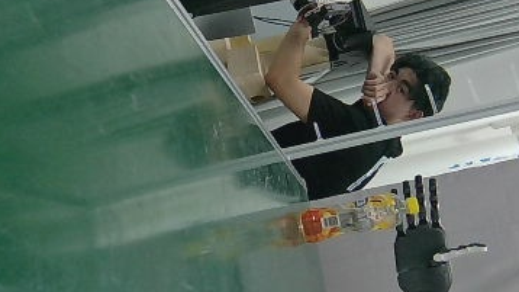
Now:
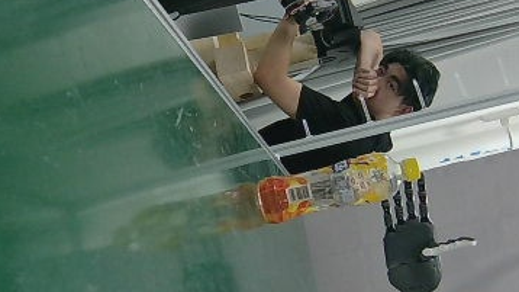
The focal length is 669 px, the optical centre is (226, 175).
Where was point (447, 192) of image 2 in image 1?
[458, 198]
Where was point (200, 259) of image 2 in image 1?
[212, 259]
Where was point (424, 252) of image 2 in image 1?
[434, 257]
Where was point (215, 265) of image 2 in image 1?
[226, 266]
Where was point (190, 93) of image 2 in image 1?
[206, 94]
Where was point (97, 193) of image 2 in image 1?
[113, 192]
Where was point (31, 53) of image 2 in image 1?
[50, 50]
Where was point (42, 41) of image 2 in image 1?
[61, 39]
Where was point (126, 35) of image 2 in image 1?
[143, 35]
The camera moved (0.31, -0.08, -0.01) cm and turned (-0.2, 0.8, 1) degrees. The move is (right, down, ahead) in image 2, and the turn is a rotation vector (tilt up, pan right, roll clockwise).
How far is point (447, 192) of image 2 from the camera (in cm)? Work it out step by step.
Match in image 1: (458, 198)
Lens distortion: small
Without the rotation = (458, 198) rotated by (0.2, -0.8, -1) degrees = (448, 192)
Disparity in x = 448 - 447 = 1 px, too small to triangulate
Depth by eye ≈ 172.7 cm
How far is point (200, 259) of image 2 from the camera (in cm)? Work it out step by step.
Match in image 1: (212, 259)
Lens distortion: small
Without the rotation = (212, 259) rotated by (0.2, -0.8, -1) degrees = (204, 257)
Disparity in x = 204 - 200 = 4 px, too small to triangulate
Depth by eye ≈ 50.8 cm
